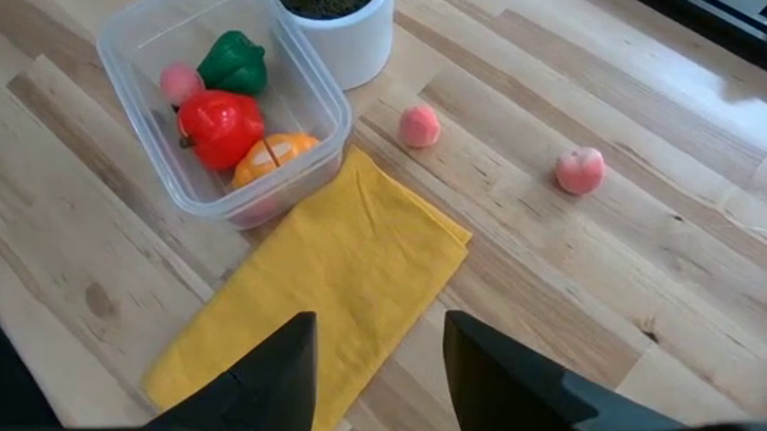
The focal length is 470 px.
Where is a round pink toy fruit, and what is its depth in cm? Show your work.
Location: (581, 163)
Edges: (575, 151), (586, 193)
Size in pixels = sqrt((586 - 575)^2 + (193 - 151)^2) = 43 px
True size ≈ 3.1 cm
Depth = focal length * true size / size in pixels = 470 * 3.1 / 43 = 33.9 cm
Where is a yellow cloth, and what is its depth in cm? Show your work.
Location: (356, 261)
Edges: (243, 265), (376, 368)
Size in pixels = sqrt((376 - 243)^2 + (368 - 265)^2) = 168 px
True size ≈ 11.9 cm
Depth = focal length * true size / size in pixels = 470 * 11.9 / 168 = 33.3 cm
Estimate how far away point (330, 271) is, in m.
0.34
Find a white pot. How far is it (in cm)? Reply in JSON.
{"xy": [351, 39], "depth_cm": 33.2}
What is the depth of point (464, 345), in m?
0.09
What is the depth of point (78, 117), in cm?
40.1
